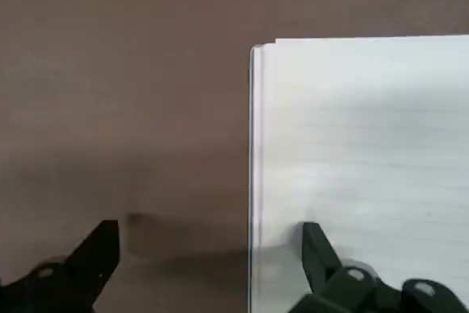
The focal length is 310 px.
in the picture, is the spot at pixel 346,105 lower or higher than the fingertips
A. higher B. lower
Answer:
A
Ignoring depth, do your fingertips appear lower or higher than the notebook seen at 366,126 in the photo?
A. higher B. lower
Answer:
B
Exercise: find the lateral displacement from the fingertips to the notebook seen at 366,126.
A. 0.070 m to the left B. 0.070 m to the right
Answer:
B
